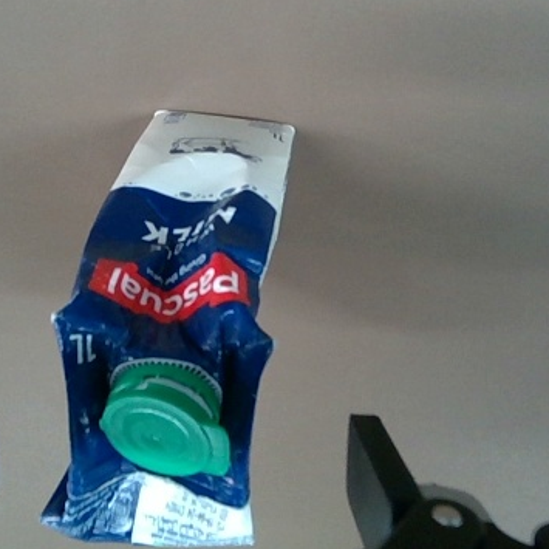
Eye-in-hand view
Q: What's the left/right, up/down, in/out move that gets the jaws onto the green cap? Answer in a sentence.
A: For the jaws to reach the green cap, they need to travel 4 mm left, 9 mm up and 14 mm back.
